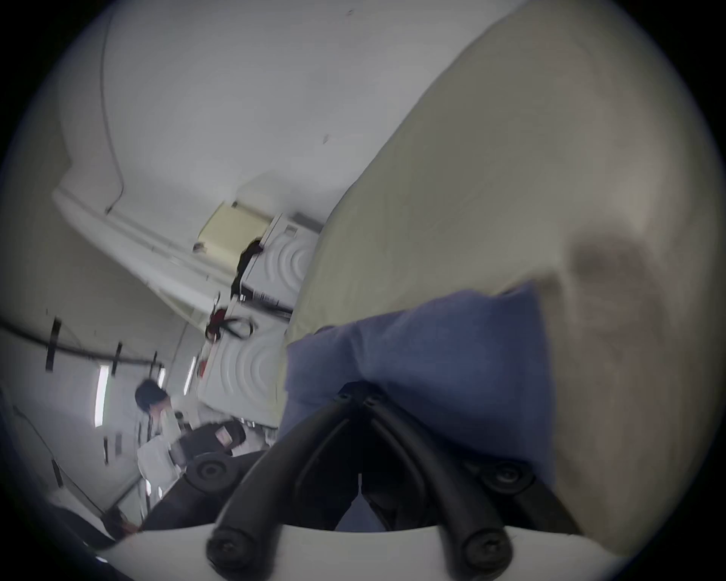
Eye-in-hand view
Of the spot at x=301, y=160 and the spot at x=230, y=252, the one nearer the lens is the spot at x=301, y=160.
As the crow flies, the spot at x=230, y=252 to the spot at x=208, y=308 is 1.19 metres.
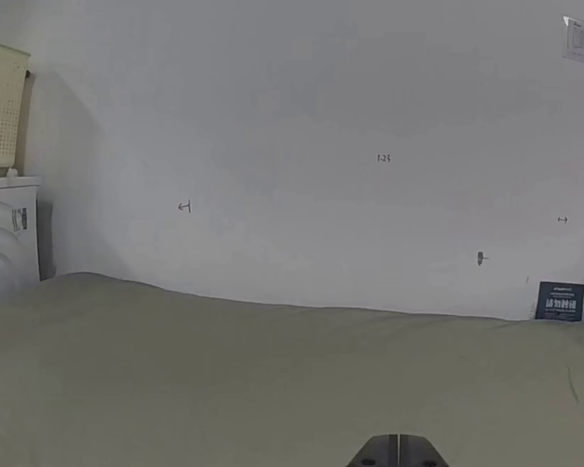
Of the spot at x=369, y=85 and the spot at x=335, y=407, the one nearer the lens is the spot at x=335, y=407.
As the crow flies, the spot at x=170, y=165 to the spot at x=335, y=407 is 1.02 metres.
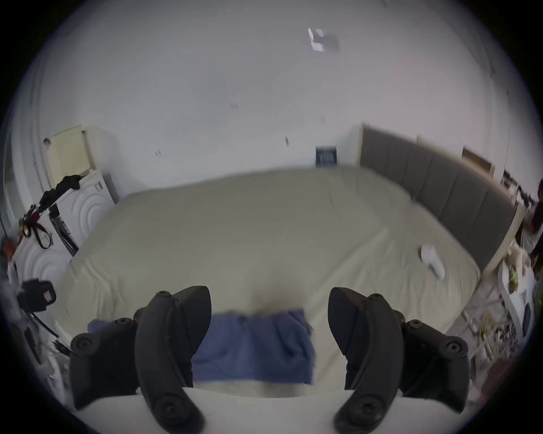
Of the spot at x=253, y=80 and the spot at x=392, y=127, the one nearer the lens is the spot at x=253, y=80.
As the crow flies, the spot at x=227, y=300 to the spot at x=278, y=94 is 1.17 metres.
